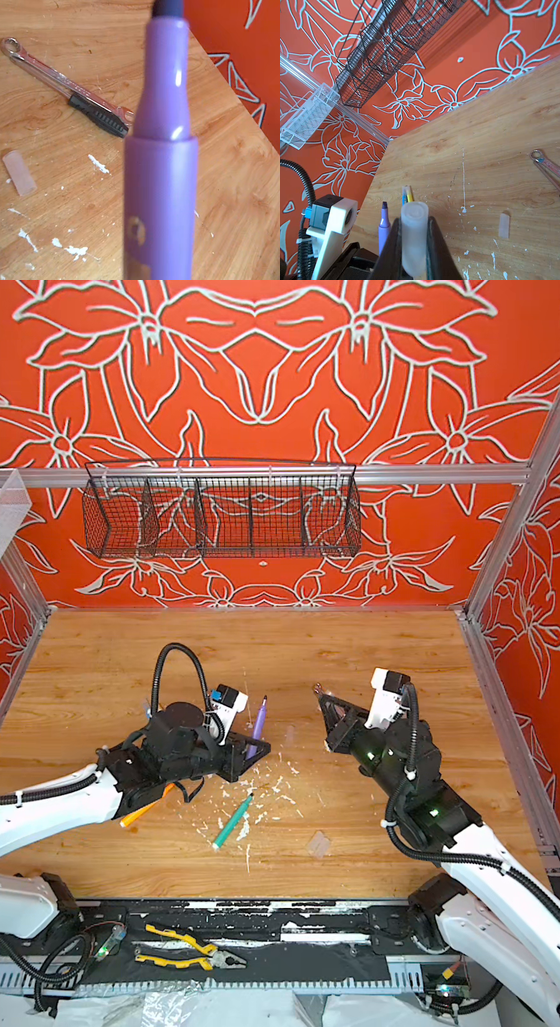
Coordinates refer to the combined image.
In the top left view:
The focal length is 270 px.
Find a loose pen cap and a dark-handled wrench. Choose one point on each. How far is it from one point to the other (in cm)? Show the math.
Loose pen cap: pixel (19, 173), depth: about 23.6 cm
Dark-handled wrench: pixel (66, 87), depth: about 31.4 cm
Difference in the image plane: about 9.2 cm
Depth difference = 31.4 - 23.6 = 7.8 cm
Straight-line distance = sqrt(difference in the image plane^2 + depth difference^2) = sqrt(9.2^2 + 7.8^2) = 12.1 cm
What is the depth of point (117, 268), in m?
0.257
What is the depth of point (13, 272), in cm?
21.0
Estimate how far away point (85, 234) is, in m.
0.254
